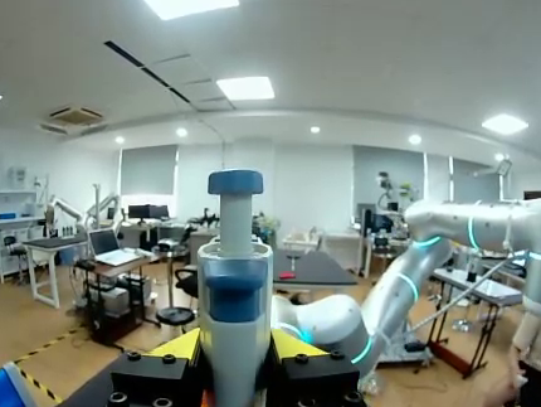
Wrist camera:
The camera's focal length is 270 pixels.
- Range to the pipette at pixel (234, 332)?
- 7.7 centimetres.
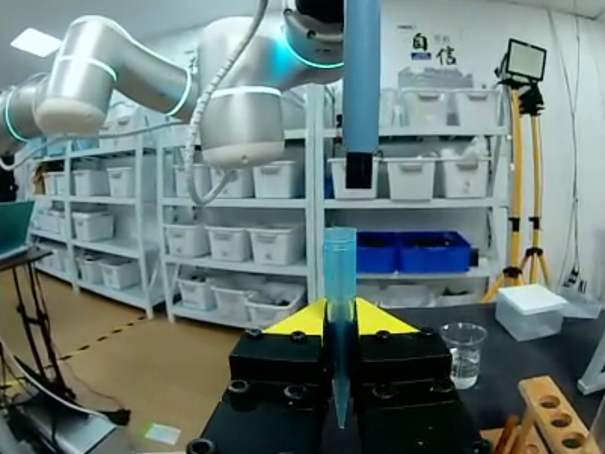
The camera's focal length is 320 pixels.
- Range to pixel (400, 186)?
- 167.6 centimetres.
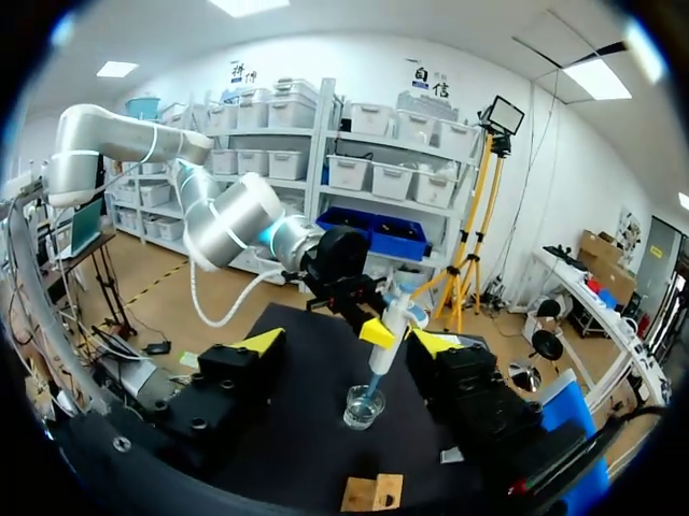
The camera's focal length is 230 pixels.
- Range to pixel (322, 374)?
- 44.9 centimetres.
